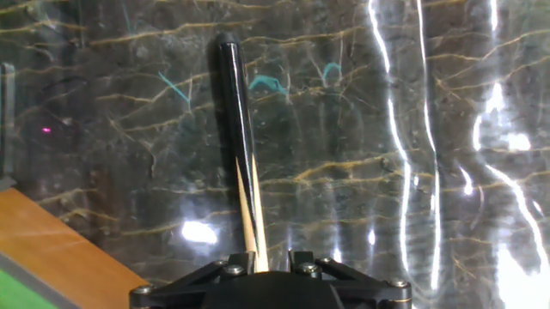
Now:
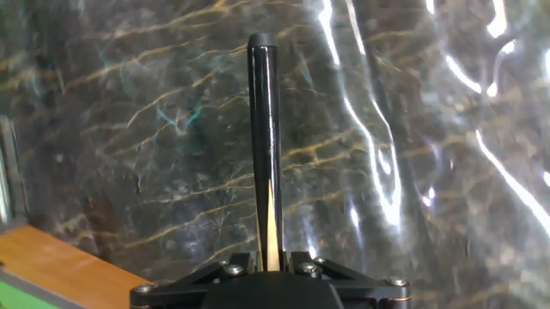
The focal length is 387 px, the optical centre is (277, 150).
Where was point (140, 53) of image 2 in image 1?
[181, 24]
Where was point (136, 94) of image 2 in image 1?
[168, 68]
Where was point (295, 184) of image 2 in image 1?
[322, 200]
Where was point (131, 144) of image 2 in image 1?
[153, 122]
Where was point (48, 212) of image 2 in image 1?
[41, 179]
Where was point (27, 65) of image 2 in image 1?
[51, 12]
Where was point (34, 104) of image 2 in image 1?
[49, 56]
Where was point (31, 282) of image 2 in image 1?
[13, 260]
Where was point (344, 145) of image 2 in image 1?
[385, 167]
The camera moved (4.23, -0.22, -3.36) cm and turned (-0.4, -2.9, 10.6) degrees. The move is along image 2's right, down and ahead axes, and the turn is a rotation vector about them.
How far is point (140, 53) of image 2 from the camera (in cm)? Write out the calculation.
In image 1: (181, 24)
Lens distortion: small
With the camera's turn undone = (181, 24) rotated by (0.4, 2.9, -10.6) degrees = (180, 40)
Shift in x = 180 − 140 = 40 px
Pixels from centre = 180 − 277 = -97 px
Depth = (focal length × move right − pixels from centre × move ahead) / shift = (387 × 4.23 − (-97) × (-3.36)) / 40 = (1637.01 − 325.92) / 40 = 1311.09 / 40 = 32.8 cm
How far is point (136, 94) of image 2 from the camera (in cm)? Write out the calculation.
In image 1: (168, 68)
Lens distortion: small
With the camera's turn undone = (168, 68) rotated by (0.4, 2.9, -10.6) degrees = (175, 86)
Shift in x = 175 − 136 = 39 px
Pixels from centre = 175 − 277 = -102 px
Depth = (focal length × move right − pixels from centre × move ahead) / shift = (387 × 4.23 − (-102) × (-3.36)) / 39 = (1637.01 − 342.72) / 39 = 1294.29 / 39 = 33.2 cm
